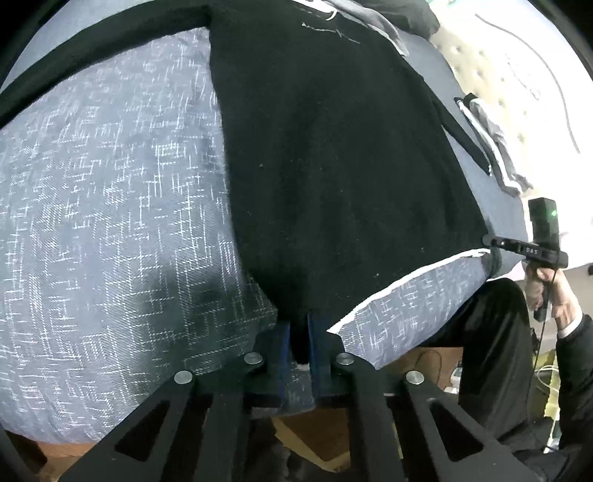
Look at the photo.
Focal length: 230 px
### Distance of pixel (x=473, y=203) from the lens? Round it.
It's 12in away.

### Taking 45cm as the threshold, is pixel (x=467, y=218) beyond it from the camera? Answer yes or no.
no

